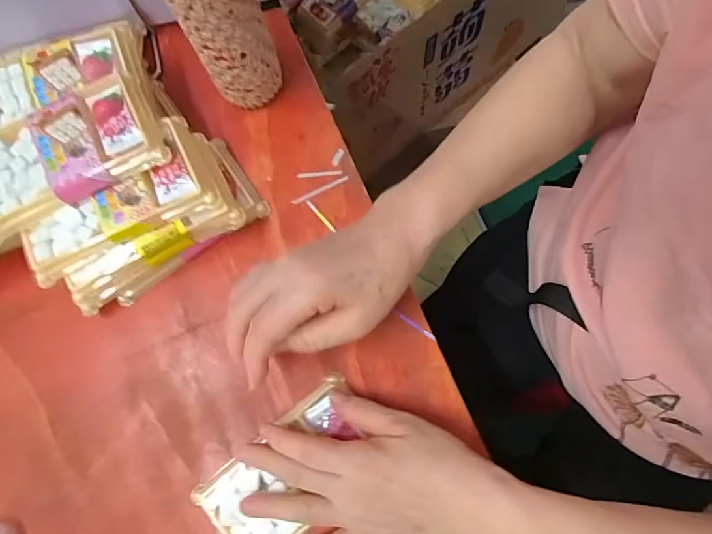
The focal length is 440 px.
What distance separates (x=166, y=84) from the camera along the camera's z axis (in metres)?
0.419

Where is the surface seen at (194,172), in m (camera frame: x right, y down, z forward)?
(-0.115, -0.067, 0.336)

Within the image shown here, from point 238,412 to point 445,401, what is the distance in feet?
0.527

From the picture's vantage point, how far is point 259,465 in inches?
12.22

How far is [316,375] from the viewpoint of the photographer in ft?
1.154

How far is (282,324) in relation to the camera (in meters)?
0.265

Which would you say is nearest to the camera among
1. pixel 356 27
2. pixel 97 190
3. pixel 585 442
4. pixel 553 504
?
pixel 553 504

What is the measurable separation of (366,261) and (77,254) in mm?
210

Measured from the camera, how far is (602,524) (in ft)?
0.829

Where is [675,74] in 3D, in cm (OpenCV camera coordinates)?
(16.4, -9.8, 22.3)

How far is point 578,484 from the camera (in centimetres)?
49.3

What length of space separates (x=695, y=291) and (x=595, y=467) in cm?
37.2

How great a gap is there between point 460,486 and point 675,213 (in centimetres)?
20.0

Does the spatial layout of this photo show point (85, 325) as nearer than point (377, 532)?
No

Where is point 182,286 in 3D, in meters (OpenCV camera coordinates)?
(-0.138, 0.017, 0.368)

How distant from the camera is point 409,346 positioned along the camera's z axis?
35.0cm

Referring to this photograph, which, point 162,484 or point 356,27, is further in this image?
point 356,27

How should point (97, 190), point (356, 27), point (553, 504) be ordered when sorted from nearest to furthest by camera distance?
point (553, 504) < point (97, 190) < point (356, 27)

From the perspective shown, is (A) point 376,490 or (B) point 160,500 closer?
(A) point 376,490

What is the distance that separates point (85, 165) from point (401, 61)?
15.74 inches

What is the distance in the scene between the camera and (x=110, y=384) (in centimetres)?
36.0

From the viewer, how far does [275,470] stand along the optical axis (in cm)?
30.3

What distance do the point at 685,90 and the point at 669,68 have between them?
0.062 ft
